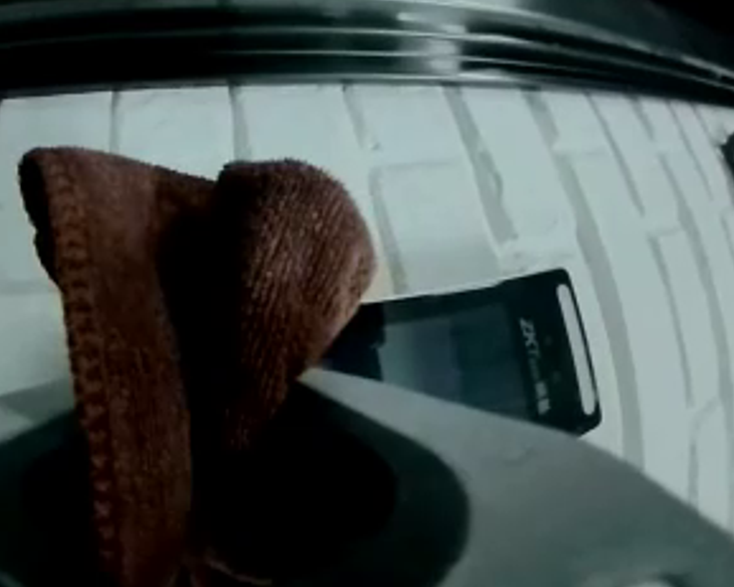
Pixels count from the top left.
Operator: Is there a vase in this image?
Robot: no
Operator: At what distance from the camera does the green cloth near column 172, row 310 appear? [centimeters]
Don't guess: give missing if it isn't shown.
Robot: missing
Operator: Seen from the camera, which is farther off, the cloth near column 194, row 303 or the spot at column 143, row 428? Don't guess: give missing if it isn't shown.
Robot: cloth near column 194, row 303
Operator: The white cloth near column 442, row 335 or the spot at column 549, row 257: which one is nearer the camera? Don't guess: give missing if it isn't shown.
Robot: missing
